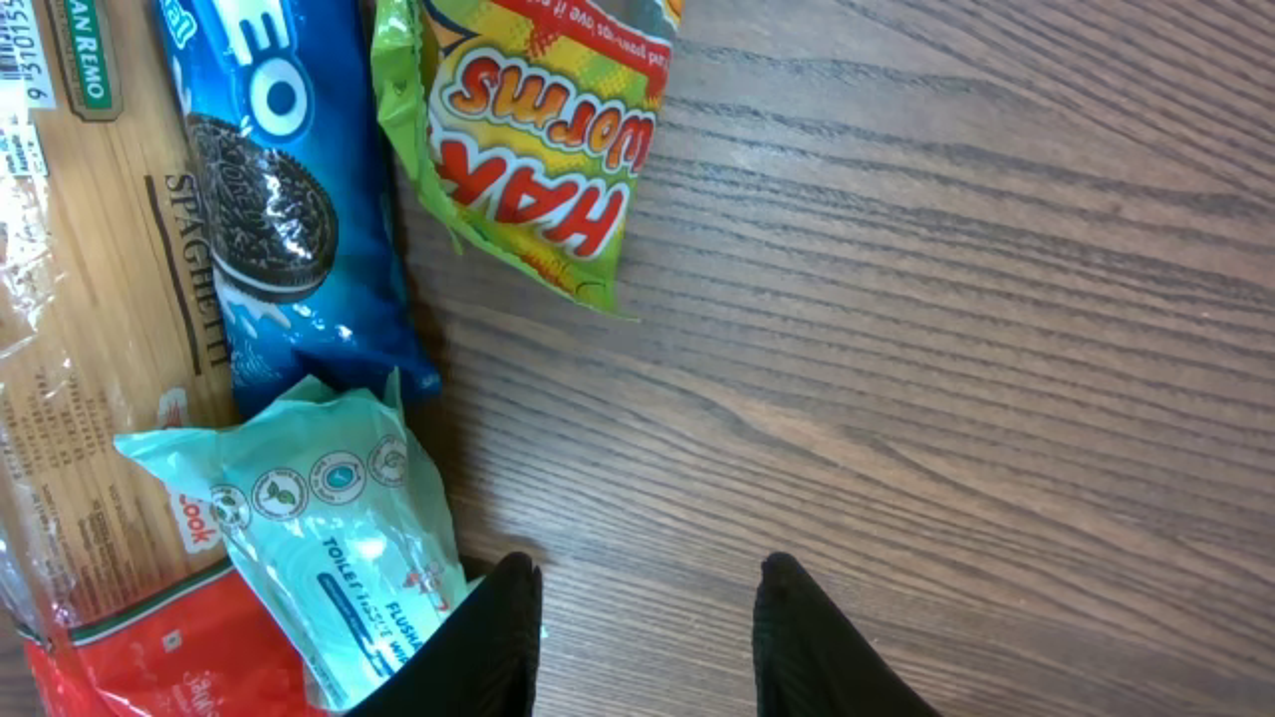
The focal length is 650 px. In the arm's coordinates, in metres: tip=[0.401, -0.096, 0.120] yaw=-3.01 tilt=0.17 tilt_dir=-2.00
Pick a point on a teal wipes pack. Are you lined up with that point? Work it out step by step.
Teal wipes pack: at (315, 478)
Where the gripper would land: (603, 344)
Offset right in the picture ≈ -0.079 m
Offset up in the picture ≈ -0.023 m
Picture right, in the arm's axes = (cos(yaw), sin(yaw)) = (cos(-3.01), sin(-3.01)) = (-0.991, -0.131)
Picture up, in the arm's axes = (-sin(yaw), cos(yaw)) = (0.131, -0.991)
Move = offset right × picture right + offset up × picture up = -0.079 × (-0.991, -0.131) + (-0.023) × (0.131, -0.991) = (0.075, 0.033) m
Goal = tip + move = (0.401, -0.096) + (0.075, 0.033) = (0.476, -0.063) m
Length of the move = √(0.075² + 0.033²) = 0.082 m
Lined up (within 0.02 m)? 0.082 ≥ 0.02, so no
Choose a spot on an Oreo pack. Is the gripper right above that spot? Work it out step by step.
Oreo pack: at (267, 56)
Where the gripper would land: (603, 344)
Offset right in the picture ≈ -0.080 m
Offset up in the picture ≈ 0.082 m
Picture right, in the arm's axes = (cos(yaw), sin(yaw)) = (cos(-3.01), sin(-3.01)) = (-0.991, -0.131)
Picture up, in the arm's axes = (-sin(yaw), cos(yaw)) = (0.131, -0.991)
Move = offset right × picture right + offset up × picture up = -0.080 × (-0.991, -0.131) + 0.082 × (0.131, -0.991) = (0.090, -0.071) m
Goal = tip + move = (0.401, -0.096) + (0.090, -0.071) = (0.491, -0.167) m
Length of the move = √(0.090² + (-0.071)²) = 0.115 m
Lined up (within 0.02 m)? 0.115 ≥ 0.02, so no
